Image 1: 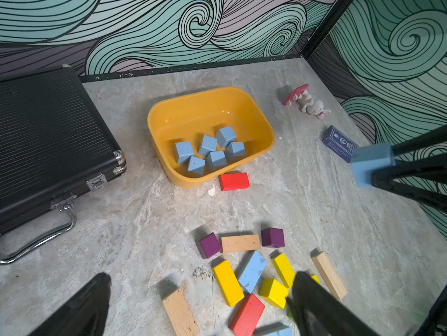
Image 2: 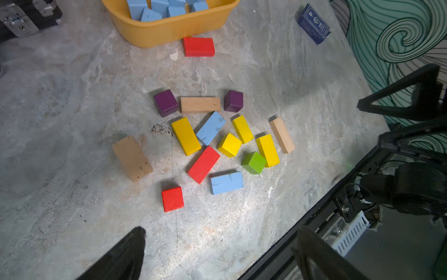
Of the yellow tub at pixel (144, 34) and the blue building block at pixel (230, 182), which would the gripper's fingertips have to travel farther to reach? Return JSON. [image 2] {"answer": "yellow tub"}
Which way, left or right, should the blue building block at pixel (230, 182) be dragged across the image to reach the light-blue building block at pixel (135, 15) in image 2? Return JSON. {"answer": "left"}
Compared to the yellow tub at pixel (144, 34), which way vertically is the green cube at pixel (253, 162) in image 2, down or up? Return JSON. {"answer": "down"}
